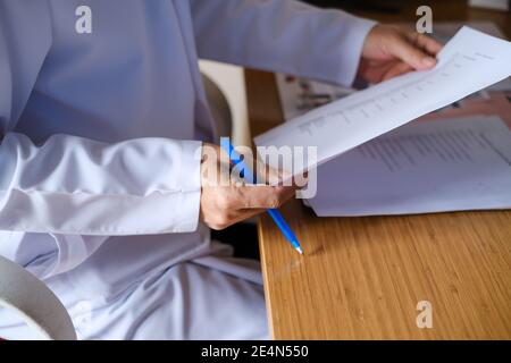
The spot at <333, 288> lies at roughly 80 cm from the camera.
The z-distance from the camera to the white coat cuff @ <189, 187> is 84 cm.
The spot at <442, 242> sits 84 cm from the camera.
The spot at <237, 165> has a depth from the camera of 85 cm.
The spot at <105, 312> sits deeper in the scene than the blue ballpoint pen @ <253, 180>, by 14 cm.
